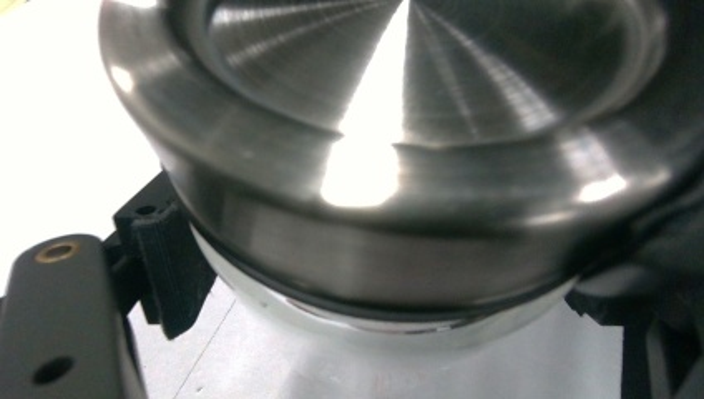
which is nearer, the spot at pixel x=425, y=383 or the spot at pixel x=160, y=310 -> The spot at pixel x=160, y=310.
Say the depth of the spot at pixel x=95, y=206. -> About 8.5 inches.
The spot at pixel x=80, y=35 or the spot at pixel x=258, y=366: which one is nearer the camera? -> The spot at pixel x=258, y=366, by the look of it.
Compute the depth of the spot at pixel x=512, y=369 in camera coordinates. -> Depth: 7.3 inches.
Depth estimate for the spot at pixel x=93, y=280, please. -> 2.5 inches or so.
